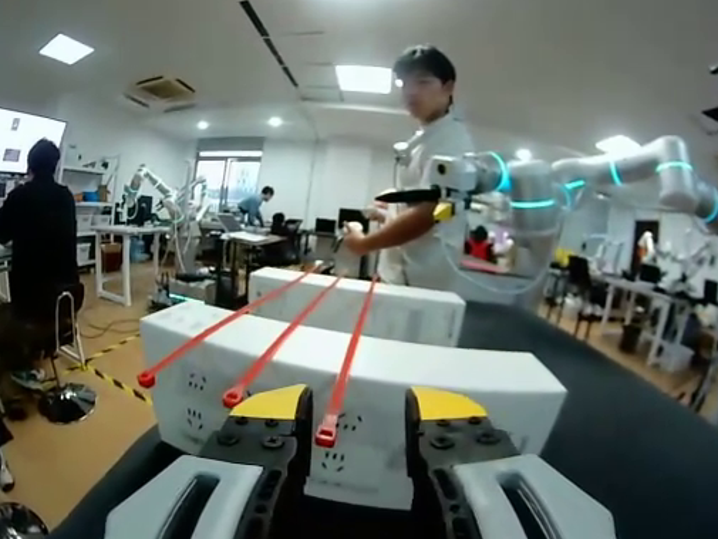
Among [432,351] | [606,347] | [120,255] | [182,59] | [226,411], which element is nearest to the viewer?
[226,411]

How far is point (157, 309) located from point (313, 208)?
10.733 ft

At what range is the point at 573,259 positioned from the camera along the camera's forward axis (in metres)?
2.409

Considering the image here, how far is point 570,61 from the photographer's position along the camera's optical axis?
1.634 m

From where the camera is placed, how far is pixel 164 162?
455.7 cm

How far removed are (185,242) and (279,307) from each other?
2.628 metres

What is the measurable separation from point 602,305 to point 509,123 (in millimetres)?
3012

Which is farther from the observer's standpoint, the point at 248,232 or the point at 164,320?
the point at 248,232

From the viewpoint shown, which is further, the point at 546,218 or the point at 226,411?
the point at 546,218

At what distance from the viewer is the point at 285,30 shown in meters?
1.947

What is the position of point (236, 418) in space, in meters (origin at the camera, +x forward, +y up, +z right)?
(0.082, -0.048, -0.039)

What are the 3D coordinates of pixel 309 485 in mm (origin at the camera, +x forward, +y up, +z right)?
(166, -149, -34)

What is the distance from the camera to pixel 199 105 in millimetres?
3514

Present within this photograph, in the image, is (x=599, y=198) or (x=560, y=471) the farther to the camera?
(x=599, y=198)

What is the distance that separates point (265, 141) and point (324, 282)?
5.482 metres

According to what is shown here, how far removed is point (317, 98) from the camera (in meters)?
3.517

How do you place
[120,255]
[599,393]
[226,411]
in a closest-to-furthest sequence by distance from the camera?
1. [226,411]
2. [599,393]
3. [120,255]

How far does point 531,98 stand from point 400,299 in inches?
136.22

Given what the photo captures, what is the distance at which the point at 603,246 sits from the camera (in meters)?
4.317

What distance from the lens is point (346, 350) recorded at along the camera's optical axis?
0.598ft

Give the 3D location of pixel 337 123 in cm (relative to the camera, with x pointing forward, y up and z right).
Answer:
(415.8, 220.2, -32.7)

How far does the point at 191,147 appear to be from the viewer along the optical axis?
518.5 cm

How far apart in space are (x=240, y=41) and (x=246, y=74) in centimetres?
72.6
